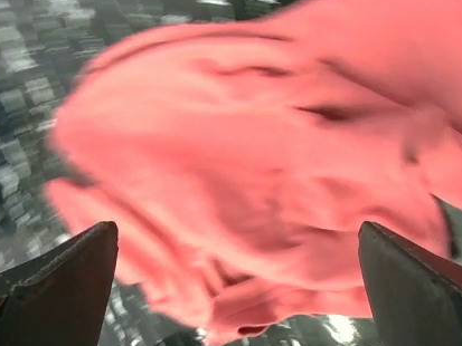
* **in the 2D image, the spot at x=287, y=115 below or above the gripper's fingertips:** above
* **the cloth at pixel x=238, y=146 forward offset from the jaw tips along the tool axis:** 148mm
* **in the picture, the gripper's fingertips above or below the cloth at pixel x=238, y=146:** below
